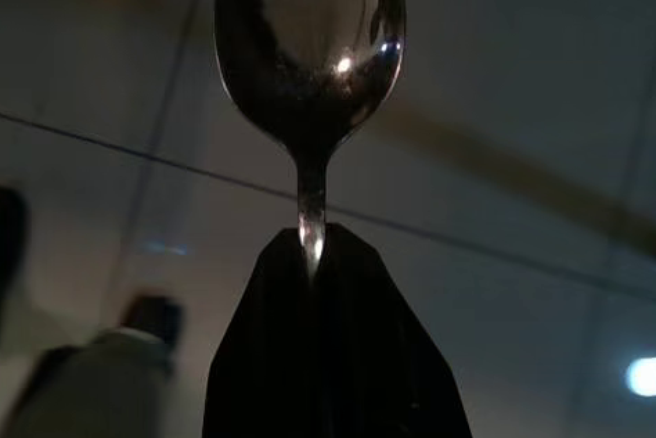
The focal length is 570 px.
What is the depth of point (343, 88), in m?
0.108
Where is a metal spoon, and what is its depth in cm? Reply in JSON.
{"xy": [310, 9], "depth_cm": 10.7}
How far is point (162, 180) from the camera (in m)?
0.644
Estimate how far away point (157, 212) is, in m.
0.641
